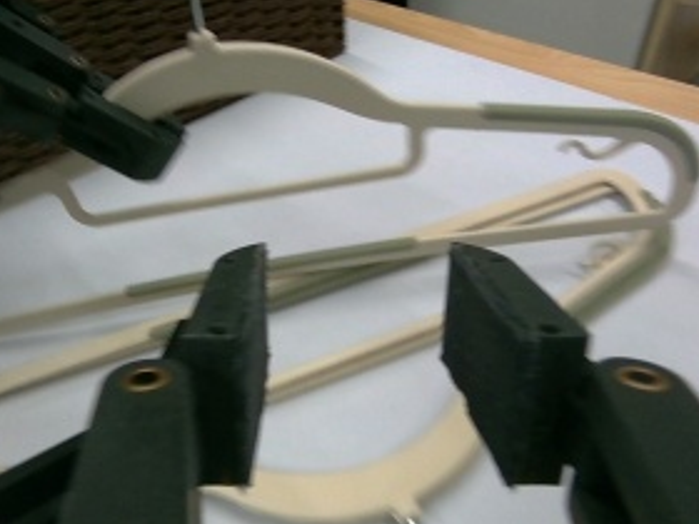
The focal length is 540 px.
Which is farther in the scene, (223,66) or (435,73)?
(435,73)

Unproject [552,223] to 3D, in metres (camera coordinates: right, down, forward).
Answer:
(0.107, -0.021, 0.294)

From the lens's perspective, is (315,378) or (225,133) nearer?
(315,378)

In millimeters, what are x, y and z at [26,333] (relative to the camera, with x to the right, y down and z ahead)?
(-170, 37, 272)

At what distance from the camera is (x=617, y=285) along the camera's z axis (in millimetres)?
273

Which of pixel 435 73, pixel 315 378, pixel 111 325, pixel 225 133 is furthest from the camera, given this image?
pixel 435 73

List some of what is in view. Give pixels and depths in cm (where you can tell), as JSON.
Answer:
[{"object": "raised hanger", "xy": [283, 73]}, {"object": "flat hanger", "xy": [345, 490]}, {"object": "dark brown wicker basket", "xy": [270, 1], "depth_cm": 42.1}]

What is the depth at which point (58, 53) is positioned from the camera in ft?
0.66

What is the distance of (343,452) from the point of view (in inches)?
8.64

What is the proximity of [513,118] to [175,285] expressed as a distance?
0.19 m

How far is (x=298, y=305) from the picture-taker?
27.7cm

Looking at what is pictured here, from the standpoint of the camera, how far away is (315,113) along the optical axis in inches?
16.57

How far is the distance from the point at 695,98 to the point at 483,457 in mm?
368

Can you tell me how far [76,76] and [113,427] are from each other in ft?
0.61

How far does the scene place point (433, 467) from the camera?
211 mm

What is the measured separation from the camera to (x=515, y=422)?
78 millimetres

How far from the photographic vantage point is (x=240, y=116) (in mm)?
426

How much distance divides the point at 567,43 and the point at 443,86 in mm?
1177
